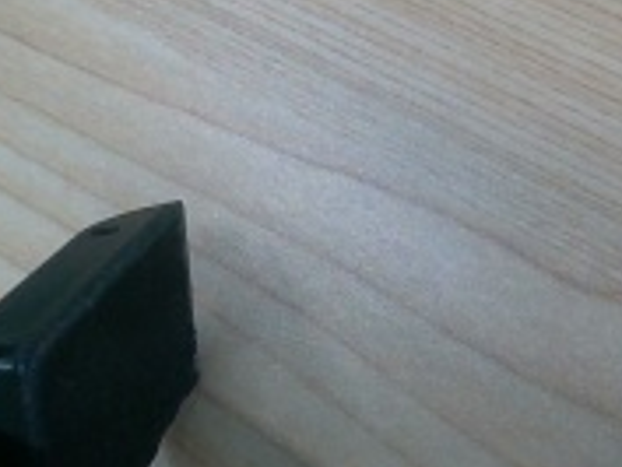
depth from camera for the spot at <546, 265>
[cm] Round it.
10
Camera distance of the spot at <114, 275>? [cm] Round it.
7
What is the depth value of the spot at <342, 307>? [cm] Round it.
11
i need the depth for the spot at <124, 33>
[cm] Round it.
13
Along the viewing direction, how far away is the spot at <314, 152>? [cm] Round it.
12
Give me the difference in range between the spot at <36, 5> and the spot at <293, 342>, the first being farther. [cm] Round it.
3
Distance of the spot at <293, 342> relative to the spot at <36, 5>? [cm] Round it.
8
